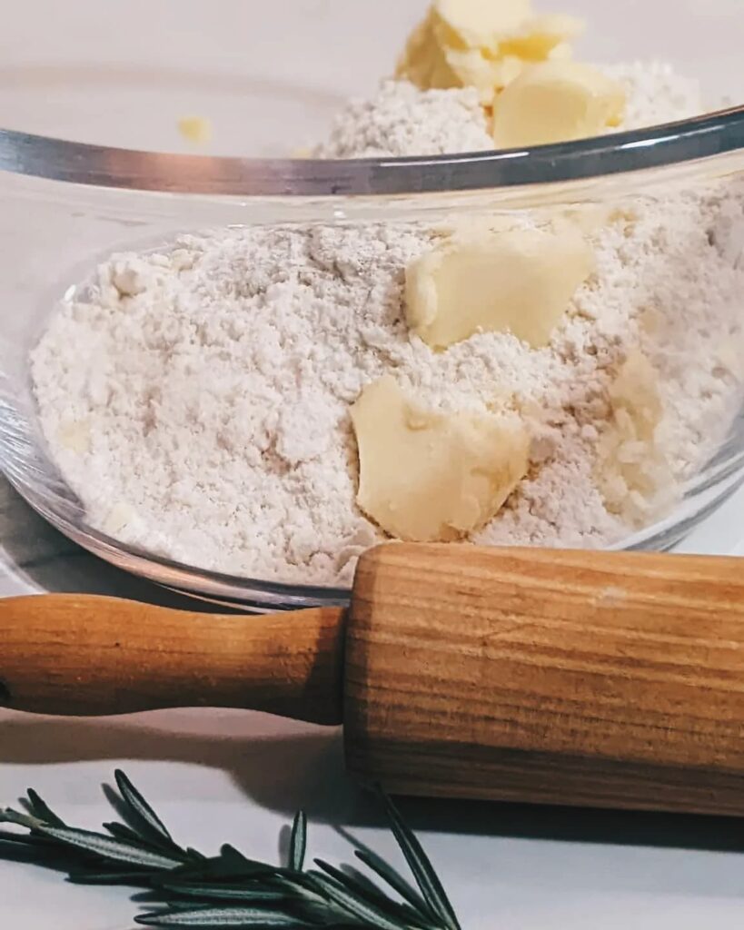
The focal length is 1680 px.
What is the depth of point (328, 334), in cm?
43.0
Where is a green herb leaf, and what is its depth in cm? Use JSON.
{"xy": [109, 848], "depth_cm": 37.5}
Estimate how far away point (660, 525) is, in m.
0.449
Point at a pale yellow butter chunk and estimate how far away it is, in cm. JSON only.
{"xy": [495, 285], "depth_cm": 41.6}
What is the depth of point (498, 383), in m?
0.422
